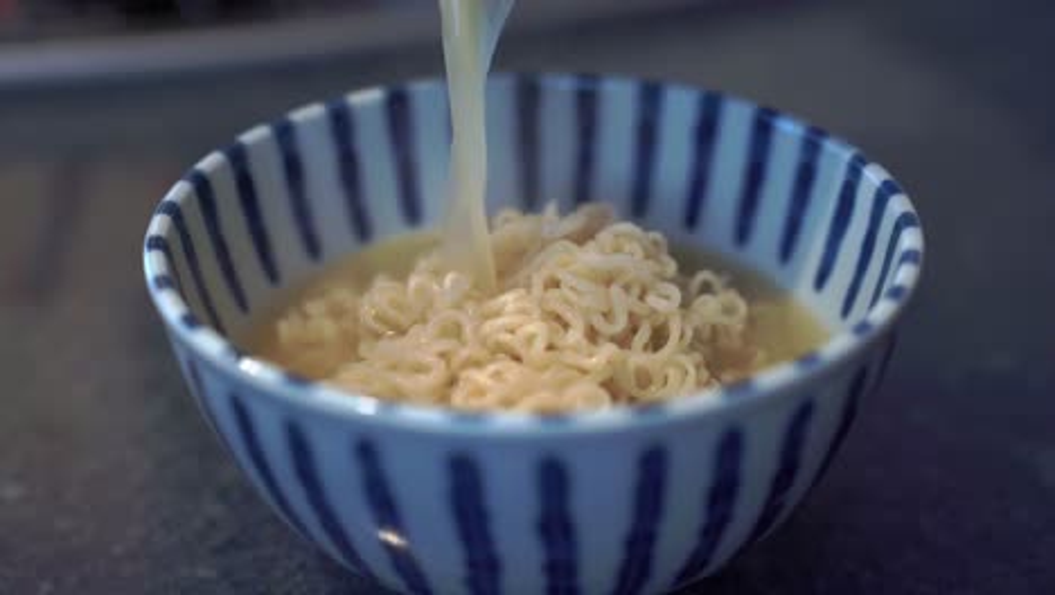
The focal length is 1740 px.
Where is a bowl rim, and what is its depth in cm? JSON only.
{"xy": [501, 418], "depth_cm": 33.9}
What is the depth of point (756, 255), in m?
0.488
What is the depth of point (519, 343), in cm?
42.3
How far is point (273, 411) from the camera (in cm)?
35.5
